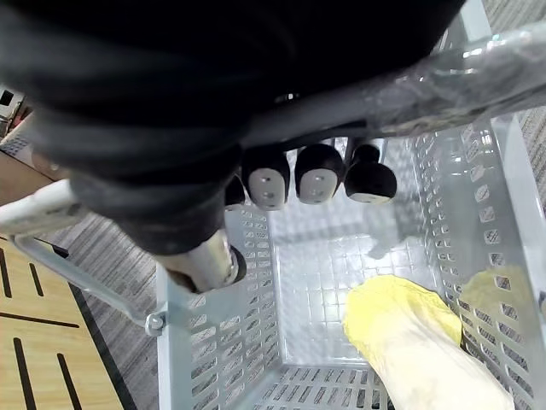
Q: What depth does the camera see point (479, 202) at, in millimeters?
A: Approximately 172 mm.
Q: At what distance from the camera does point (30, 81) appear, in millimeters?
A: About 44 mm.
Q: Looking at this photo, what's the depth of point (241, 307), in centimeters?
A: Close to 29.4 cm.
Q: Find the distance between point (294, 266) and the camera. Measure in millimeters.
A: 370 mm or so.
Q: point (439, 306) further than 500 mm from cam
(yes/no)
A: no
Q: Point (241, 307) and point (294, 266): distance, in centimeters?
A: Roughly 10.8 cm in a straight line.
